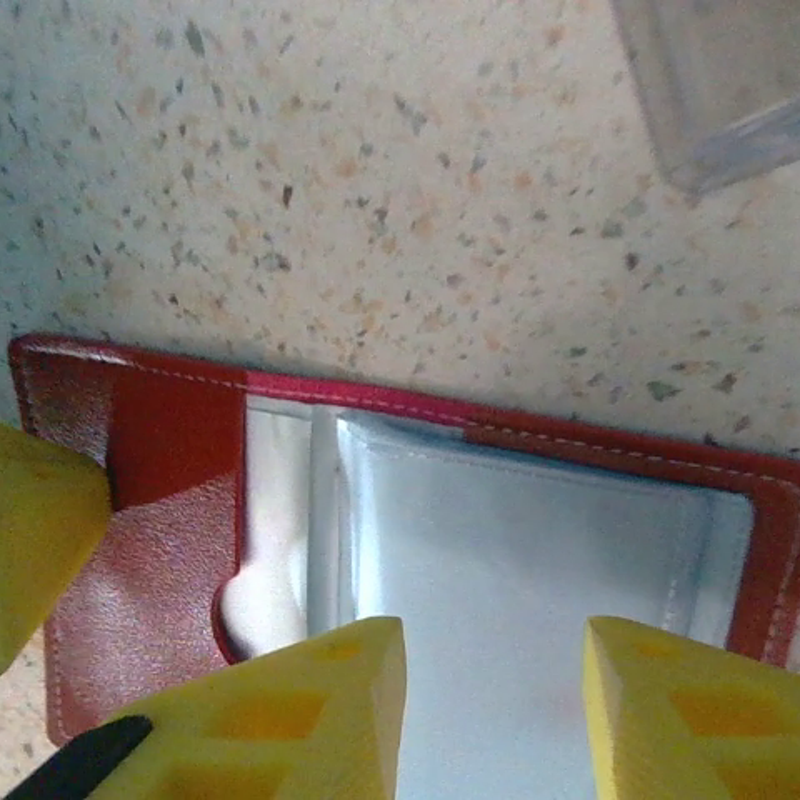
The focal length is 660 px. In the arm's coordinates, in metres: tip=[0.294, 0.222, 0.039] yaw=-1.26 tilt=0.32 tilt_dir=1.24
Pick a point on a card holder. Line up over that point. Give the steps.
Card holder: pixel (564, 520)
Where the gripper would land: (525, 569)
Offset right in the image ≈ 0.006 m
Offset up in the image ≈ 0.010 m
Image right, in the arm's axes = (cos(yaw), sin(yaw)) = (cos(-1.26), sin(-1.26)) = (0.306, -0.952)
Image up, in the arm's axes = (-sin(yaw), cos(yaw)) = (0.952, 0.306)
Move = offset right × image right + offset up × image up = 0.006 × (0.306, -0.952) + 0.010 × (0.952, 0.306) = (0.011, -0.003) m
Target = tip + move = (0.294, 0.222) + (0.011, -0.003) = (0.305, 0.219) m
Length of the move = √(0.011² + (-0.003)²) = 0.011 m
Lined up before moving (within 0.02 m)? 0.011 < 0.02, so yes
